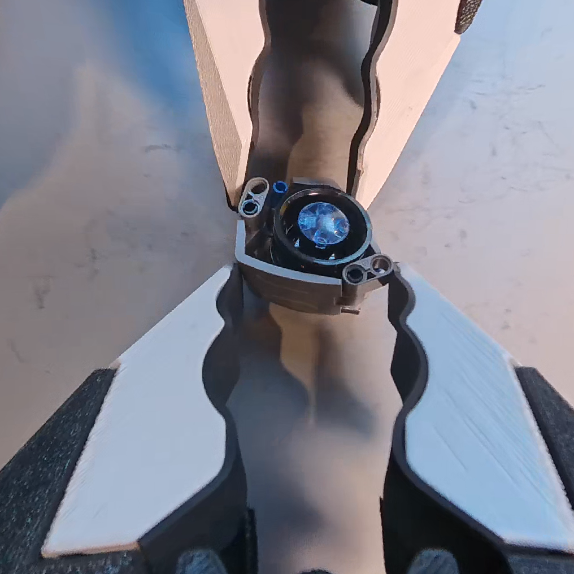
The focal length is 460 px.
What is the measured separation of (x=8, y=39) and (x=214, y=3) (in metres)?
0.118

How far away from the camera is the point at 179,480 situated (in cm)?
7.0

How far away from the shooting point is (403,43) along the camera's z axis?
13.4cm

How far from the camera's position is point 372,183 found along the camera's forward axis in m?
0.154

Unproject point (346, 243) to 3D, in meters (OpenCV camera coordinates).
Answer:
(0.019, -0.013, 0.141)

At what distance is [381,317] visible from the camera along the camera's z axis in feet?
0.550

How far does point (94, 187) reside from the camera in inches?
7.14

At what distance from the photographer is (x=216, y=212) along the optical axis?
17.9 centimetres

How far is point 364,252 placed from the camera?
141 mm

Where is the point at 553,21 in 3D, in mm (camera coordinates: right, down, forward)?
(126, -123, 210)

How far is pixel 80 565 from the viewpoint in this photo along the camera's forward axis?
0.196 ft

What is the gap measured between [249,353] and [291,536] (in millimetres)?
62

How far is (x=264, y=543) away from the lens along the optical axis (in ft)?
0.474

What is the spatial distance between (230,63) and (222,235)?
0.061 metres

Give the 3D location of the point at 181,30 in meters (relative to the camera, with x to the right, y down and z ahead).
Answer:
(-0.043, -0.107, 0.204)
